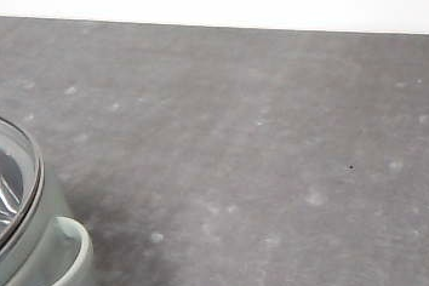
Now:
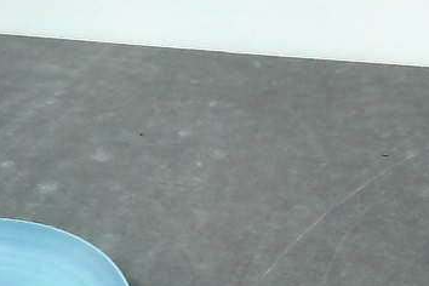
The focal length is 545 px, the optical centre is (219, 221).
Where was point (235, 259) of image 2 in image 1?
out of view
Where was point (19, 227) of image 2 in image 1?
out of view
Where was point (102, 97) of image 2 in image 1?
[307, 114]
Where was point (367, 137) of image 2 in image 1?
out of view
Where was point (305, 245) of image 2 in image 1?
out of view
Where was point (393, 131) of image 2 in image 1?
out of view
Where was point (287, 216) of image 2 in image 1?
out of view
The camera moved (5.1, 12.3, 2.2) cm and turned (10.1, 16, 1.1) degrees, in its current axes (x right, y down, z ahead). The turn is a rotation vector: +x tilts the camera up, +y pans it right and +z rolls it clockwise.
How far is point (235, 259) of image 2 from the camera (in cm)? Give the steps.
In image 1: out of view, so can't triangulate
Depth by eye ≈ 35.6 cm
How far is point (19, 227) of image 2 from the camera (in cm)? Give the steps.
In image 1: out of view, so can't triangulate
Depth by eye ≈ 33.3 cm
